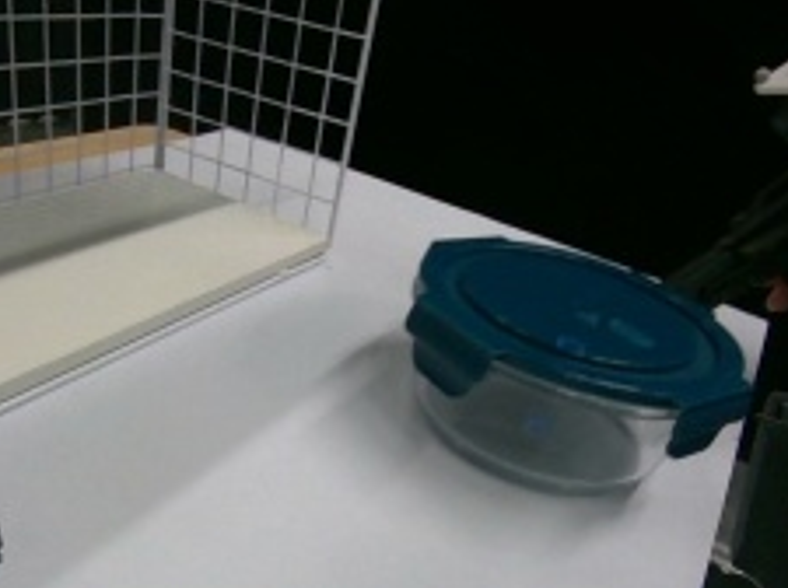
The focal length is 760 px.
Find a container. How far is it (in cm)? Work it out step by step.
Position in the image: (576, 362)
Edge pixels: (407, 319), (726, 425)
Span in pixels = sqrt((726 - 407)^2 + (425 - 319)^2) = 336 px
Real span ≈ 14.0 cm
Depth = focal length * real span / span in pixels = 760 * 14.0 / 336 = 31.7 cm
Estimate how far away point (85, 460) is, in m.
0.304
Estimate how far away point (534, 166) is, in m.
0.785
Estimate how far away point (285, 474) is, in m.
0.317
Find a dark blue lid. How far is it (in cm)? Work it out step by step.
Position in the image: (530, 306)
Edge pixels: (420, 298), (748, 385)
Span in pixels = sqrt((748 - 420)^2 + (385 - 298)^2) = 339 px
Real span ≈ 14.4 cm
Depth = focal length * real span / span in pixels = 760 * 14.4 / 339 = 32.3 cm
